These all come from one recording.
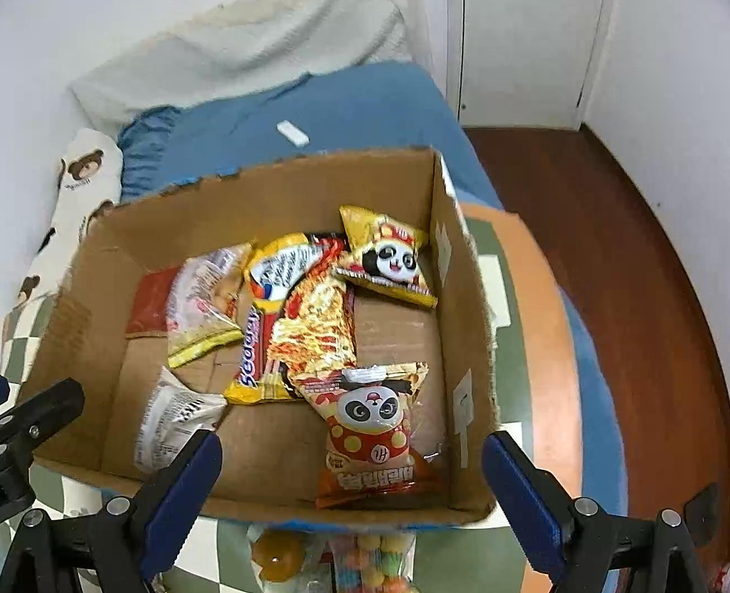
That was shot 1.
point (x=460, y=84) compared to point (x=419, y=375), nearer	point (x=419, y=375)
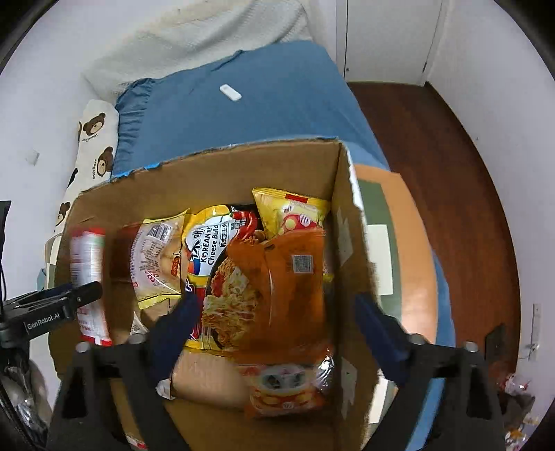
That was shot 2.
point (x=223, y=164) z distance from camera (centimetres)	16.9
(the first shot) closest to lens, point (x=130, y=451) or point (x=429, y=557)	point (x=429, y=557)
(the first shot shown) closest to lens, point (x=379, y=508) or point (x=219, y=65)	point (x=379, y=508)
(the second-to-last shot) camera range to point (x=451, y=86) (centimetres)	140.4
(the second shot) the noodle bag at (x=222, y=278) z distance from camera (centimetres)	18.6
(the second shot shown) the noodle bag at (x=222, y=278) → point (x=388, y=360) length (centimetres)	15.3
